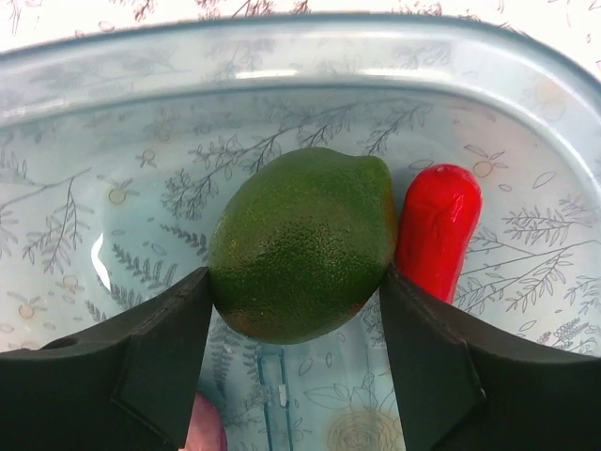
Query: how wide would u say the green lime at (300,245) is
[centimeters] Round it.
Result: I'd estimate 7 cm.
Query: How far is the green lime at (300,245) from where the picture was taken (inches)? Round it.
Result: Somewhere near 5 in.
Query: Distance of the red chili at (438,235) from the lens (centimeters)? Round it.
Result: Approximately 14 cm.
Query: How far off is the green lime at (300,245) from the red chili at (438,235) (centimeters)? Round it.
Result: It comes to 6 cm.
